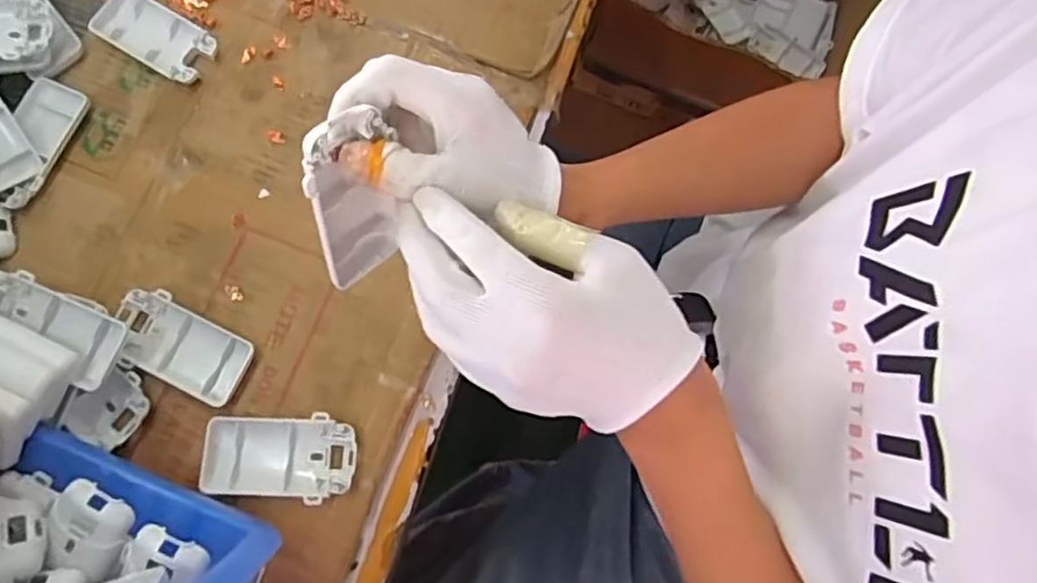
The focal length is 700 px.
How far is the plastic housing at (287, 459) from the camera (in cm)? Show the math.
Opposite edges: (202, 450), (357, 462)
Physical size ≈ 10.0 cm
Size in the image = √((357 − 202)² + (462 − 450)²) = 155 px
Depth = focal length × physical size ÷ size in the image = 700 × 10.0 ÷ 155 = 45.2 cm
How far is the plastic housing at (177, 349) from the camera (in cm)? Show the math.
Opposite edges: (117, 310), (242, 382)
Physical size ≈ 9.8 cm
Size in the image = √((242 − 117)² + (382 − 310)²) = 144 px
Depth = focal length × physical size ÷ size in the image = 700 × 9.8 ÷ 144 = 47.6 cm
